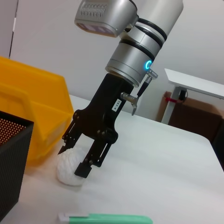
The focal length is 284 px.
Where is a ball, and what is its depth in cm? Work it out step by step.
Location: (69, 174)
Endpoints: (70, 149), (71, 185)
Span in the image = sqrt((71 - 70)**2 + (185 - 149)**2) = 36 px
Physical span ~ 5.3 cm
Distance from the camera = focal length * physical span / span in the image = 284 * 5.3 / 36 = 41.8 cm
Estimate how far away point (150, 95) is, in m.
2.844
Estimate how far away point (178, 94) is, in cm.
219.4
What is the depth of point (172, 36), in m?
2.625
